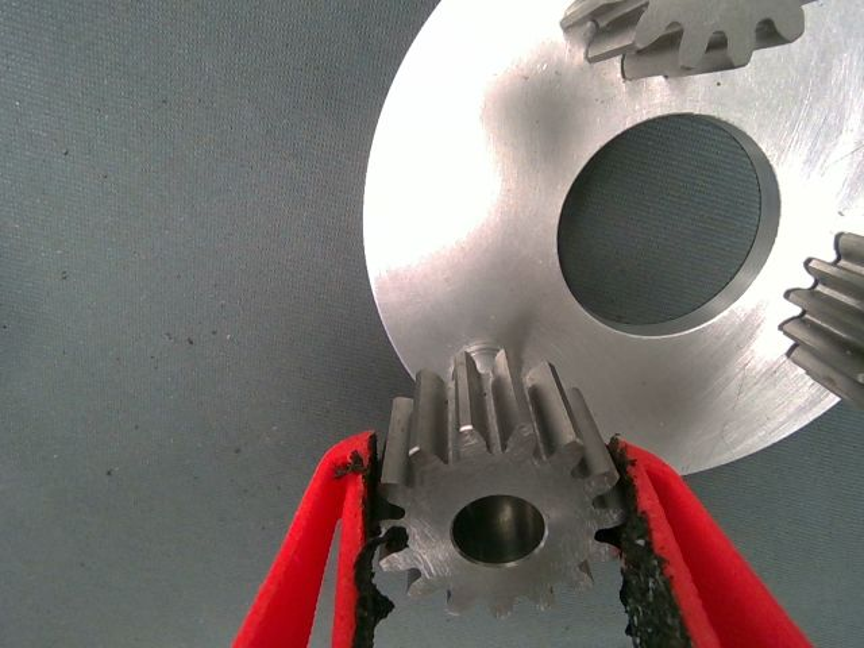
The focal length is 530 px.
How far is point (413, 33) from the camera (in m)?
0.111
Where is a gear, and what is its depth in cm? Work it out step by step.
Pixel: (498, 519)
Edge pixels: (502, 351), (502, 614)
Size in the image = 614 - 351 = 263 px
Real size ≈ 4.5 cm
Distance from the camera = focal length × real size / size in the image = 530 × 4.5 / 263 = 9.1 cm
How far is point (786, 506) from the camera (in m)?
0.161
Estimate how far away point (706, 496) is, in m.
0.158
